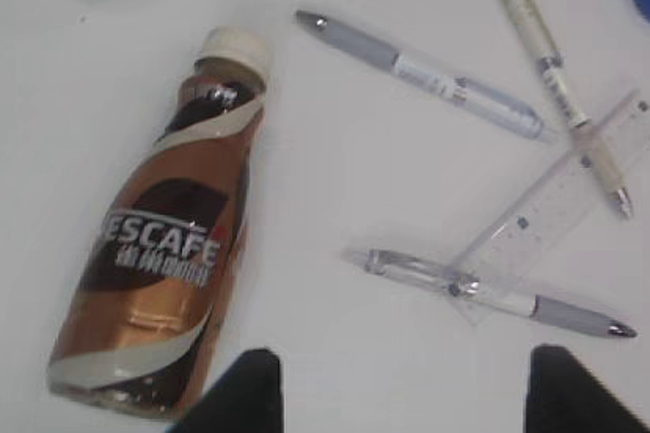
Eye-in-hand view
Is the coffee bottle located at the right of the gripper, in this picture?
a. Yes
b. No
b. No
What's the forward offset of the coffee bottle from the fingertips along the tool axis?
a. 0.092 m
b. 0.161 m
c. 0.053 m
b. 0.161 m
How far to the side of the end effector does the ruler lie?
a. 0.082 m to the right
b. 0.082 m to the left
a. 0.082 m to the right
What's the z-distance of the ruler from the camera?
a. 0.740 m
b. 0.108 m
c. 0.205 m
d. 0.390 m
d. 0.390 m
